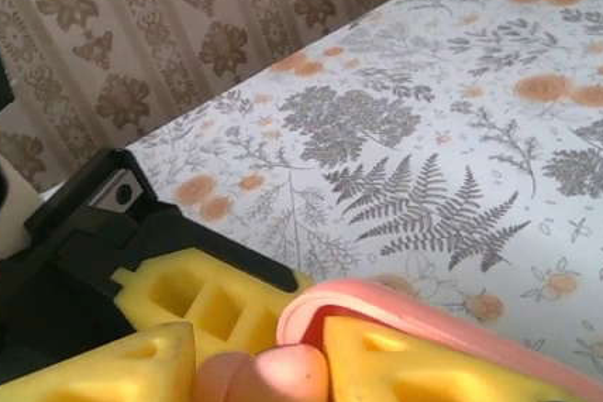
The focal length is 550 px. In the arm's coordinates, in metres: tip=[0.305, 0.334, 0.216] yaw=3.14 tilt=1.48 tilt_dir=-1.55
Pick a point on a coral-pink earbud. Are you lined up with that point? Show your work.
Coral-pink earbud: at (275, 388)
Spot straight below the gripper: (260, 346)
Error right in the image ≈ 0.004 m
Error up in the image ≈ -0.012 m
Image right, in the arm's axes = (cos(yaw), sin(yaw)) = (cos(3.14), sin(3.14)) = (-1.000, 0.002)
Image up, in the arm's axes = (-sin(yaw), cos(yaw)) = (-0.002, -1.000)
Move = error right × image right + error up × image up = 0.004 × (-1.000, 0.002) + (-0.012) × (-0.002, -1.000) = (-0.004, 0.012) m
Target = tip + move = (0.305, 0.334) + (-0.004, 0.012) = (0.301, 0.346) m
Distance to move = √((-0.004)² + 0.012²) = 0.013 m
Lined up (within 0.02 m)? 0.013 < 0.02, so yes
